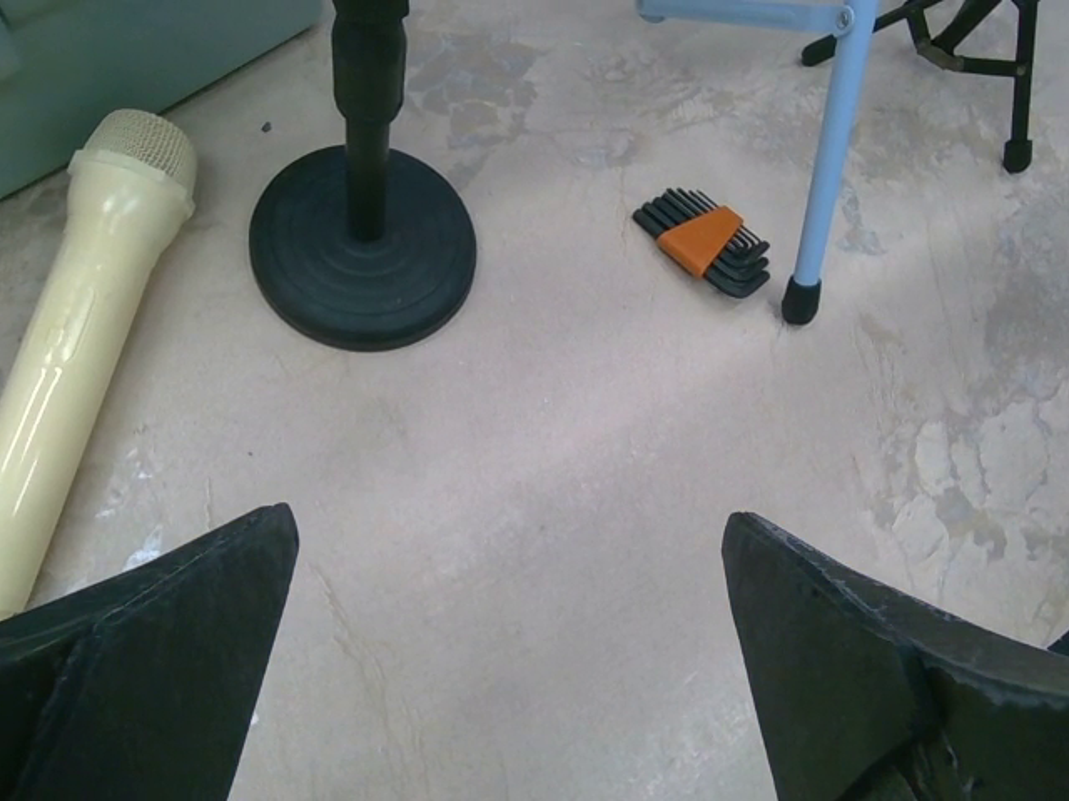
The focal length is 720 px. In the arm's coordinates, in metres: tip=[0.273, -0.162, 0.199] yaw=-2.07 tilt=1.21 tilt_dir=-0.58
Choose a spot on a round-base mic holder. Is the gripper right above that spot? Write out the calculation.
Round-base mic holder: pixel (369, 296)
Spot straight below the gripper: (438, 606)
Error right in the picture ≈ -0.041 m
Error up in the picture ≈ 0.138 m
Picture right, in the arm's axes = (cos(yaw), sin(yaw)) = (cos(-2.07), sin(-2.07)) = (-0.479, -0.878)
Picture up, in the arm's axes = (-sin(yaw), cos(yaw)) = (0.878, -0.479)
Move = error right · picture right + error up · picture up = -0.041 · (-0.479, -0.878) + 0.138 · (0.878, -0.479) = (0.141, -0.030) m
New position = tip + move = (0.273, -0.162) + (0.141, -0.030) = (0.414, -0.192) m
Length of the move = √(0.141² + (-0.030)²) = 0.144 m
Lined up (within 0.02 m)? 0.144 ≥ 0.02, so no
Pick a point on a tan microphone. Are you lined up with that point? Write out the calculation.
Tan microphone: pixel (134, 166)
Spot straight below the gripper: (438, 606)
Error right in the picture ≈ -0.141 m
Error up in the picture ≈ 0.170 m
Picture right, in the arm's axes = (cos(yaw), sin(yaw)) = (cos(-2.07), sin(-2.07)) = (-0.479, -0.878)
Picture up, in the arm's axes = (-sin(yaw), cos(yaw)) = (0.878, -0.479)
Move = error right · picture right + error up · picture up = -0.141 · (-0.479, -0.878) + 0.170 · (0.878, -0.479) = (0.217, 0.042) m
New position = tip + move = (0.273, -0.162) + (0.217, 0.042) = (0.490, -0.120) m
Length of the move = √(0.217² + 0.042²) = 0.221 m
Lined up (within 0.02 m)? 0.221 ≥ 0.02, so no
